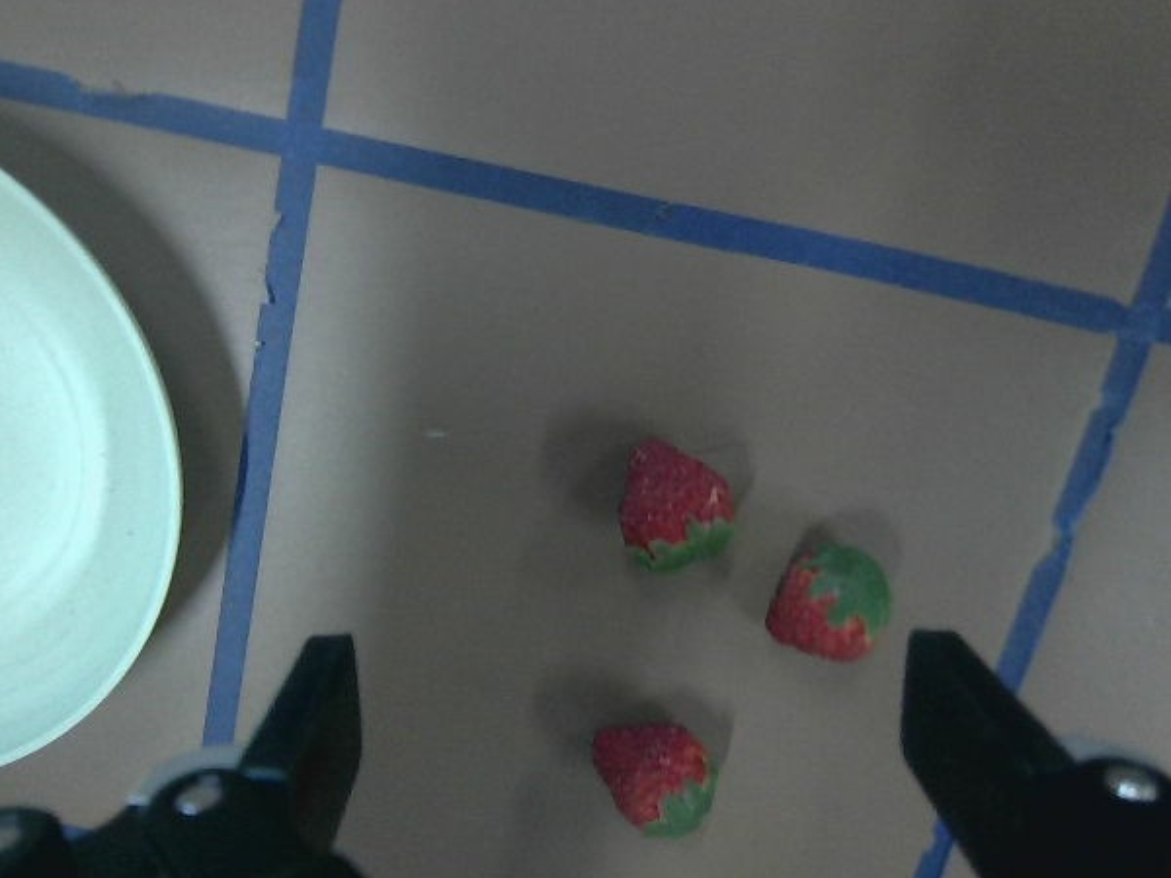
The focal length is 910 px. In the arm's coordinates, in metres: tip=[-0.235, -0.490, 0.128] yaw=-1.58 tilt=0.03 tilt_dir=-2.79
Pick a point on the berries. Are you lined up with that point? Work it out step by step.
Berries: pixel (656, 775)
Where the gripper would land: (605, 485)
Gap right in the image ≈ 0.014 m
Gap up in the image ≈ -0.079 m
Image right, in the arm's axes = (cos(yaw), sin(yaw)) = (cos(-1.58), sin(-1.58)) = (-0.009, -1.000)
Image up, in the arm's axes = (-sin(yaw), cos(yaw)) = (1.000, -0.009)
Move = gap right × image right + gap up × image up = 0.014 × (-0.009, -1.000) + (-0.079) × (1.000, -0.009) = (-0.079, -0.013) m
Goal = tip + move = (-0.235, -0.490) + (-0.079, -0.013) = (-0.314, -0.503) m
Length of the move = √((-0.079)² + (-0.013)²) = 0.080 m
Lined up (within 0.02 m)? 0.080 ≥ 0.02, so no
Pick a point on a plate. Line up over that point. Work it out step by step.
Plate: pixel (20, 467)
Where the gripper would land: (605, 485)
Gap right in the image ≈ -0.171 m
Gap up in the image ≈ 0.009 m
Image right, in the arm's axes = (cos(yaw), sin(yaw)) = (cos(-1.58), sin(-1.58)) = (-0.009, -1.000)
Image up, in the arm's axes = (-sin(yaw), cos(yaw)) = (1.000, -0.009)
Move = gap right × image right + gap up × image up = -0.171 × (-0.009, -1.000) + 0.009 × (1.000, -0.009) = (0.011, 0.171) m
Goal = tip + move = (-0.235, -0.490) + (0.011, 0.171) = (-0.224, -0.319) m
Length of the move = √(0.011² + 0.171²) = 0.171 m
Lined up before the move (within 0.02 m)? 0.171 ≥ 0.02, so no
